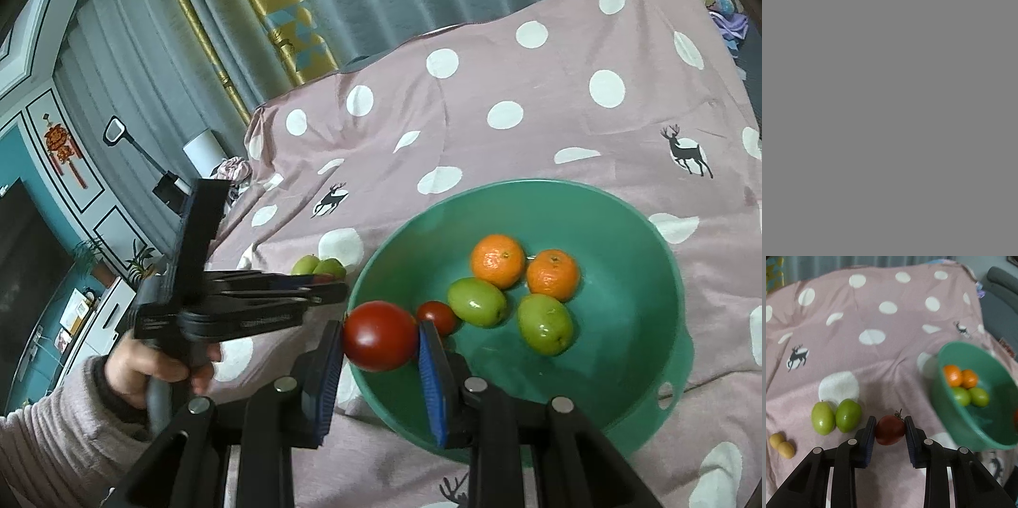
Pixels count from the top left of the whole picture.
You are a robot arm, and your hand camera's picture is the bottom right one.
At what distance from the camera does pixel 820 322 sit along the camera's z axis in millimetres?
326

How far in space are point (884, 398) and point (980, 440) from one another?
14.1cm

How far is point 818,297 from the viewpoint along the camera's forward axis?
29.2 centimetres

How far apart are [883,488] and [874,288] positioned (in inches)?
22.49

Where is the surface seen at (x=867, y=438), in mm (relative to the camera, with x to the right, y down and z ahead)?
(-18, 42, 81)

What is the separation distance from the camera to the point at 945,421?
5.39 inches

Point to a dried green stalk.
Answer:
(898, 415)

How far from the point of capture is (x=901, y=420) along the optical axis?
0.11 metres

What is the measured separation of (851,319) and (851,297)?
120 millimetres

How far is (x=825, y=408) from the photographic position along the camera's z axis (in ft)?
0.45

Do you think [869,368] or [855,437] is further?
[869,368]

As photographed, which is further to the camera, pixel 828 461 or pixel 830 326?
pixel 830 326

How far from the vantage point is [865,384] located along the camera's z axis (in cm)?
18.6

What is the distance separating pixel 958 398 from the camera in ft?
0.56

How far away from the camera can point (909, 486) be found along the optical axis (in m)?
0.11

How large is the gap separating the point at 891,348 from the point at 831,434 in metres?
0.21

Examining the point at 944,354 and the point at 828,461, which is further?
the point at 944,354

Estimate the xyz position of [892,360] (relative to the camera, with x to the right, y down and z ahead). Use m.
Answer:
(0.001, -0.036, 0.198)
